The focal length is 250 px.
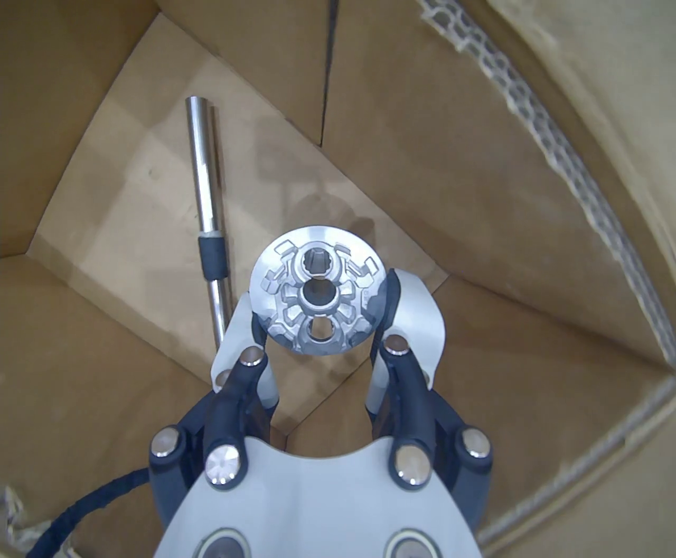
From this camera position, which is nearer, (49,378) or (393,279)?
(393,279)

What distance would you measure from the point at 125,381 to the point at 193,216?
0.13m

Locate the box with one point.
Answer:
(475, 201)

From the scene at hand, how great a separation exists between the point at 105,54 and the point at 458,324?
304 mm

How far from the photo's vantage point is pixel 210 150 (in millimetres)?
175

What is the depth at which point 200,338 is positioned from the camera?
0.22 metres

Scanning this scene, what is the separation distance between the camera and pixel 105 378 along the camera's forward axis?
0.18 m

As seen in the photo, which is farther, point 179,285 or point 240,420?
point 179,285

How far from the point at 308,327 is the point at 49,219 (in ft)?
0.80

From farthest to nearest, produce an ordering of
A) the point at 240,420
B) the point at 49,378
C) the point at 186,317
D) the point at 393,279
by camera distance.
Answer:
1. the point at 186,317
2. the point at 49,378
3. the point at 393,279
4. the point at 240,420

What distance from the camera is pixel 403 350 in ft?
0.27

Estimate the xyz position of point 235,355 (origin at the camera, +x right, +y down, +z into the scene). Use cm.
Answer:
(-3.4, 2.7, 9.2)

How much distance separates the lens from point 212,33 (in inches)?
5.18

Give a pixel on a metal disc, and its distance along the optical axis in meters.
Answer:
(312, 264), 0.105 meters

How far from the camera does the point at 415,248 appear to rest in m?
0.21

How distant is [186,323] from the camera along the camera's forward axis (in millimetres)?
215

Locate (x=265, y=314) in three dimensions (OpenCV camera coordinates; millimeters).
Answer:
(-27, 14, 109)

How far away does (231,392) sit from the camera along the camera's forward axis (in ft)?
0.25

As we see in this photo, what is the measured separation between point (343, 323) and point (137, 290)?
19.3 centimetres
